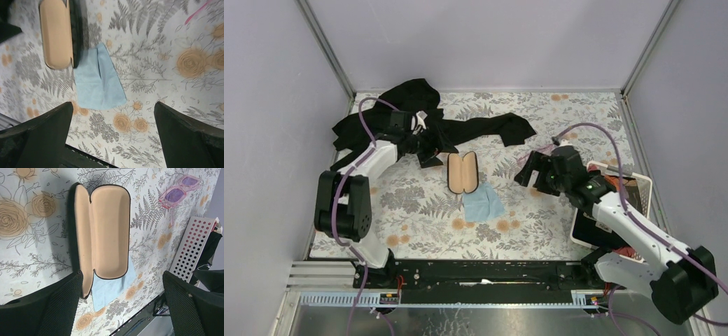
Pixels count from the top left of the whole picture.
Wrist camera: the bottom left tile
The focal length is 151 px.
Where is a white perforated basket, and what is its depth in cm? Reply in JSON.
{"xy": [191, 247], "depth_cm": 52.0}
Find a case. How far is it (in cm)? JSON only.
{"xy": [105, 231], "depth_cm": 24.1}
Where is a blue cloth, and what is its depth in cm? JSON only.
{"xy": [110, 291], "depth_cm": 33.9}
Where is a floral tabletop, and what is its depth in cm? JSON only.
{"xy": [18, 249], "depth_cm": 17.4}
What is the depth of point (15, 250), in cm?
17.2
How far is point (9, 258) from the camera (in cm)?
17.1
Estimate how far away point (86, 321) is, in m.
0.316
